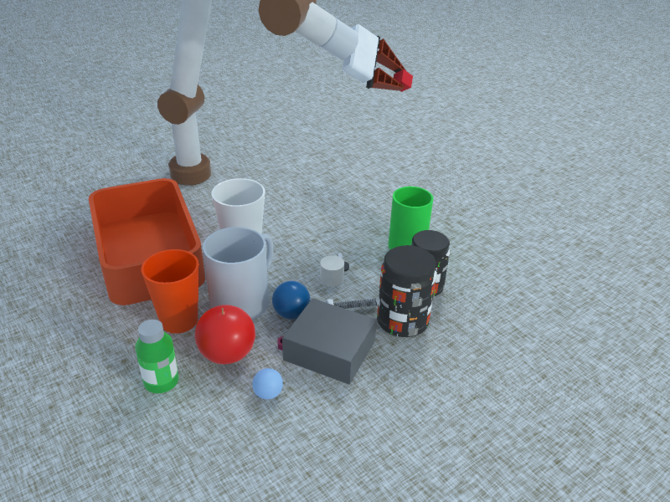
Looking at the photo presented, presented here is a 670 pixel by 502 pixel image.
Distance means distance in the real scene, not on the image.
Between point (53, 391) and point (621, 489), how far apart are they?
716 mm

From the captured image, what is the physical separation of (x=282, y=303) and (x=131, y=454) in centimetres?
28.7

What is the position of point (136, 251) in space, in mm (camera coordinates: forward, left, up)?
(1069, 337, -1)

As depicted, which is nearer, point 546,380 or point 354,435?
point 354,435

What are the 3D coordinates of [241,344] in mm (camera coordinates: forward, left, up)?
(837, 124, -124)

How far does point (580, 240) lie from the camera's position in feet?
3.71

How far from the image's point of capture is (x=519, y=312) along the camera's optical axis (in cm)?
97.4

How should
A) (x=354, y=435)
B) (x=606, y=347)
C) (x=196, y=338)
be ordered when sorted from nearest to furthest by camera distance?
(x=354, y=435) < (x=196, y=338) < (x=606, y=347)

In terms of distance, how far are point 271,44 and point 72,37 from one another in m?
0.61

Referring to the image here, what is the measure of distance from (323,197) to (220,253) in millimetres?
326

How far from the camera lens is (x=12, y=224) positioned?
3.700 feet

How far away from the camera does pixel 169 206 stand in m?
1.16

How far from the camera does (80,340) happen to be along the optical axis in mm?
902

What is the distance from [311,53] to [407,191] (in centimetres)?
94.5

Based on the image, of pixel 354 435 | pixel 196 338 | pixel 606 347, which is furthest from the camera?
pixel 606 347

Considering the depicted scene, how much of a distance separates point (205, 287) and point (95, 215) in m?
0.22

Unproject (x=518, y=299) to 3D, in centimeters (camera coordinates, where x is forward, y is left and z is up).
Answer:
(99.7, -29.2, -7.8)

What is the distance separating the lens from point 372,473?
742 mm

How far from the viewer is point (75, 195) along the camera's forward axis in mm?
1211

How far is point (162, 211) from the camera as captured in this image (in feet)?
3.82

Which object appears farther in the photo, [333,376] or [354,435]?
[333,376]

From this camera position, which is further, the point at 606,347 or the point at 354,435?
the point at 606,347

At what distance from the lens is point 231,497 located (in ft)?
2.34
